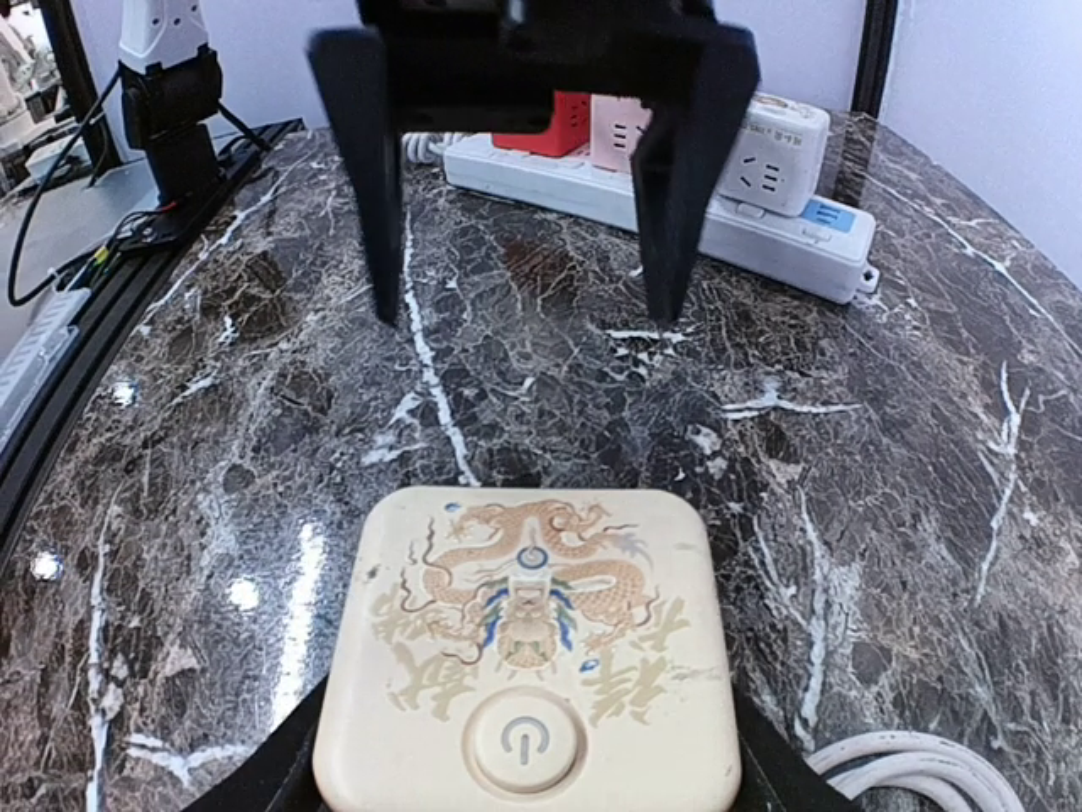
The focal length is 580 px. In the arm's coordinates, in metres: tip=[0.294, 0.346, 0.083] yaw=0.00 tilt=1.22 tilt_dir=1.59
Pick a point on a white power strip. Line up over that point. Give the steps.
White power strip: at (814, 252)
Spot straight below the gripper: (527, 701)
Gap right in the picture ≈ 0.154 m
Gap up in the picture ≈ 0.230 m
Picture right, in the arm's axes = (cos(yaw), sin(yaw)) = (cos(0.00), sin(0.00)) = (1.000, 0.000)
Picture up, in the arm's axes = (-sin(yaw), cos(yaw)) = (0.000, 1.000)
Move = gap right × picture right + gap up × picture up = 0.154 × (1.000, 0.000) + 0.230 × (0.000, 1.000) = (0.154, 0.230) m
New position = tip + move = (0.294, 0.346) + (0.154, 0.230) = (0.448, 0.576) m
Distance to move = √(0.154² + 0.230²) = 0.277 m
Lined up before the move (within 0.02 m)? 0.277 ≥ 0.02, so no
